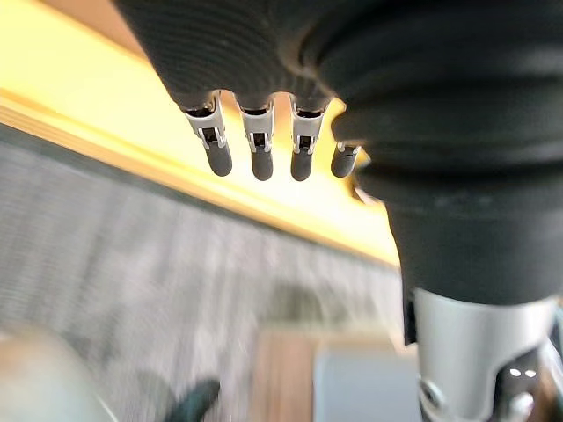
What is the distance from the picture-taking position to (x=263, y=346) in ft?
2.12

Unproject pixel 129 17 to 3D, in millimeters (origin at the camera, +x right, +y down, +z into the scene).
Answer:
(-37, -47, 61)

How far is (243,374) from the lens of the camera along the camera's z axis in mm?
600

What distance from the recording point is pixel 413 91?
0.191 ft

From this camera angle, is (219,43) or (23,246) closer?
(219,43)

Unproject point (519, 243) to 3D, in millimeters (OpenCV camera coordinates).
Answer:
(43, 5, 50)

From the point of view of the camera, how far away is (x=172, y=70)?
0.08 m

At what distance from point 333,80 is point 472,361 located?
0.277 feet

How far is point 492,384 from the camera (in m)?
0.07

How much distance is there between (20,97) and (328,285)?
0.77m

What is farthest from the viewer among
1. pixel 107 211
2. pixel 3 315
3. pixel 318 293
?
pixel 318 293

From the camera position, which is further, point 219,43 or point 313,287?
point 313,287

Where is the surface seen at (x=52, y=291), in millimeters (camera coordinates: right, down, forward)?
(-374, 114, 420)

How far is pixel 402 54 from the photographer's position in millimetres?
55

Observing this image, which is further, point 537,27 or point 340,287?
point 340,287

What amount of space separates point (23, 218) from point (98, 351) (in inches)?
9.56

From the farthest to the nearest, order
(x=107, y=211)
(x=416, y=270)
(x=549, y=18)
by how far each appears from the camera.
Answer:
1. (x=107, y=211)
2. (x=416, y=270)
3. (x=549, y=18)

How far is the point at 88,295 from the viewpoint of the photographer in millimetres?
449

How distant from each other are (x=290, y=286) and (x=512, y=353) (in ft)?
2.30

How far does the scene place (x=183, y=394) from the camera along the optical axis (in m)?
0.52

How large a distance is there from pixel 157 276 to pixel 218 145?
1.527 ft

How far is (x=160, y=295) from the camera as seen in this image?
524 millimetres

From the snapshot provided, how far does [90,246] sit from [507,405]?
1.847 ft
